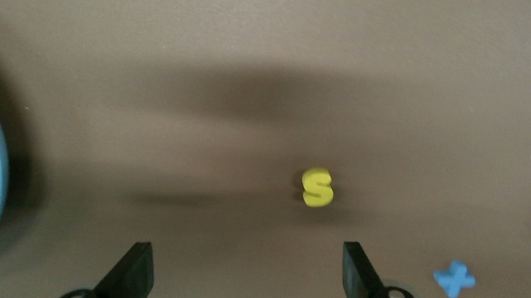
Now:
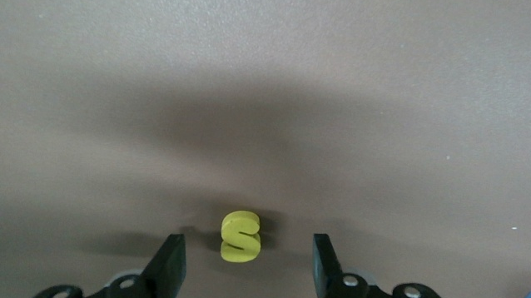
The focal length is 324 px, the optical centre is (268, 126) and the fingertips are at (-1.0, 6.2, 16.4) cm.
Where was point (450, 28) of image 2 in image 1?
[464, 9]
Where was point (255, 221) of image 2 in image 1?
[327, 175]
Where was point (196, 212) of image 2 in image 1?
[281, 171]
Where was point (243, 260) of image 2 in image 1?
[321, 204]
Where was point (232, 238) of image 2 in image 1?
[311, 188]
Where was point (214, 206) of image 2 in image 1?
[294, 165]
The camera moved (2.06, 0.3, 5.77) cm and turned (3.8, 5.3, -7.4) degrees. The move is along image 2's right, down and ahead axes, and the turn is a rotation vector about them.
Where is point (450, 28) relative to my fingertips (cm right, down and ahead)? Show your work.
In image 1: (464, 9)
Lens distortion: small
Corrected for the turn = (464, 9) rotated by (-3.8, -5.3, 7.4) degrees = (433, 60)
Parallax in y = 60 - 28 = 32 px
Pixels from centre = 60 - 126 = -66 px
Depth = (focal length * move down - pixels from centre * move ahead) / parallax = (324 * 0.3 - (-66) * 5.77) / 32 = (97.2 - (-380.82)) / 32 = 478.02 / 32 = 14.9 cm
Right of the camera ≈ 8.5 cm
Down from the camera ≈ -4.6 cm
Offset = (right, down, depth) - fingertips = (8.5, -4.6, 14.9) - (-1.0, 6.2, 16.4) = (9.5, -10.8, -1.5) cm
Is that point where the fingertips would close? no
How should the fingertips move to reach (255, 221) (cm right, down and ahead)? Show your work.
In image 1: (327, 175)
Lens distortion: small
Corrected for the turn = (327, 175) rotated by (-3.8, -5.3, 7.4) degrees = (289, 202)
Parallax in x = 289 - 255 = 34 px
Pixels from centre = 289 - 268 = 21 px
Depth = (focal length * move right - pixels from centre * move ahead) / parallax = (324 * 2.06 - 21 * 5.77) / 34 = (667.44 - 121.17) / 34 = 546.27 / 34 = 16.1 cm
Right of the camera = (x - centre x) * depth / focal length = (255 - 268) * 16.1 / 324 = -0.6 cm
Down from the camera = (y - centre y) * depth / focal length = (221 - 126) * 16.1 / 324 = 4.7 cm
Offset = (right, down, depth) - fingertips = (-0.6, 4.7, 16.1) - (-1.0, 6.2, 16.4) = (0.4, -1.5, -0.3) cm
Is that point where the fingertips would close? maybe
